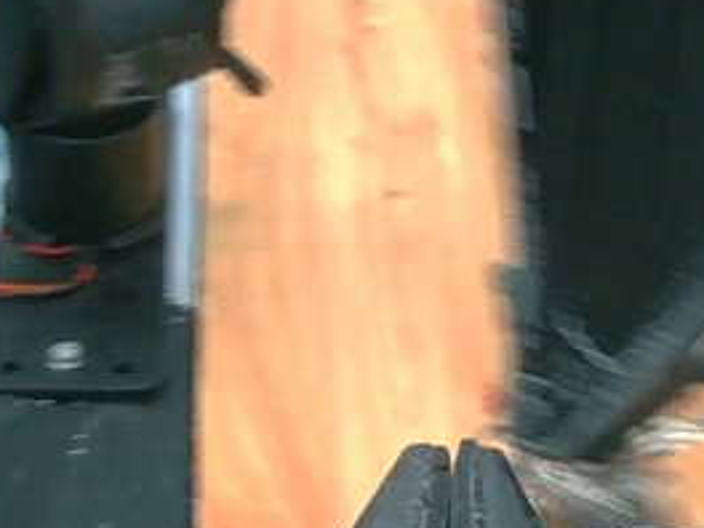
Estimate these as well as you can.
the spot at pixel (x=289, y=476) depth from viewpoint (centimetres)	41
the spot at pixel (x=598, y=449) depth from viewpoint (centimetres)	16
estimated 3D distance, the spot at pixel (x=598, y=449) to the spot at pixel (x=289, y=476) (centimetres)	27
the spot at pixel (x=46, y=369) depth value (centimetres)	43
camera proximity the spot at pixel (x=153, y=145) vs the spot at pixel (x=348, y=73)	spot at pixel (x=153, y=145)
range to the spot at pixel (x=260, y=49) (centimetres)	62
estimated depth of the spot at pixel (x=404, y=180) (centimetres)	55
